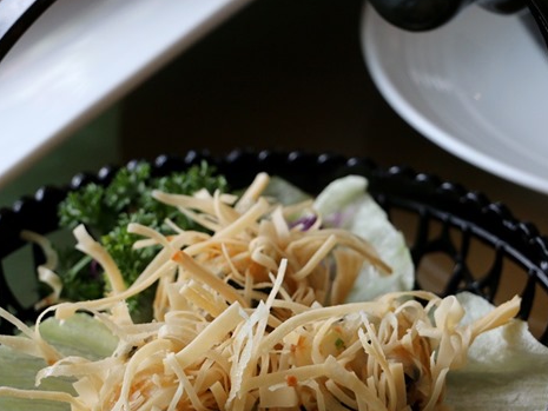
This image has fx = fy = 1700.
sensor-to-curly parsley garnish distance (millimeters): 536
